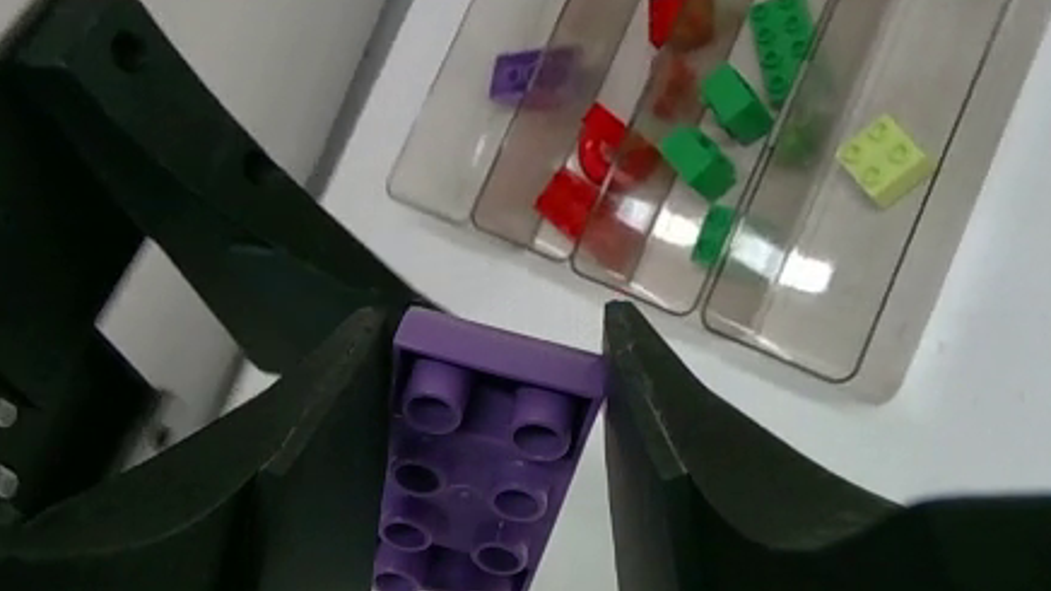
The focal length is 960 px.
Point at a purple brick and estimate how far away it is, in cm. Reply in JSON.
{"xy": [514, 85], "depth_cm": 61.0}
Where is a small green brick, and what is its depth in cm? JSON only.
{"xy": [690, 148], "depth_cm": 50.3}
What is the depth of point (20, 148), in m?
0.162
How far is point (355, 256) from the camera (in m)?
0.188
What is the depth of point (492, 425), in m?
0.144
